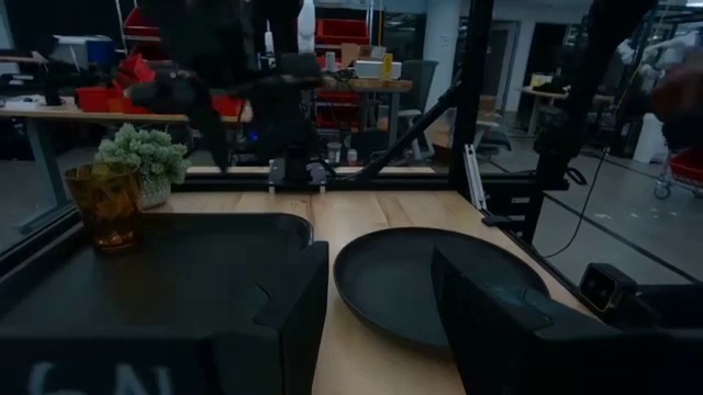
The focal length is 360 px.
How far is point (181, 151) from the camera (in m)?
0.65
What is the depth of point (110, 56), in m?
3.40
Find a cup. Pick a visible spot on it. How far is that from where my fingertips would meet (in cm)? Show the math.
Where the fingertips would meet: pixel (387, 263), depth ≈ 11.0 cm
Cup: pixel (103, 182), depth ≈ 47.5 cm
Forward = object depth - fingertip depth = 47.5 - 11.0 = 36.5 cm
Right of the fingertips ≈ -34.7 cm
Down from the fingertips ≈ -4.4 cm
Straight-line distance = √(forward² + right² + down²) = √(36.5² + (-34.7)² + (-4.4)²) = 50.6 cm
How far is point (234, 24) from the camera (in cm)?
29.6
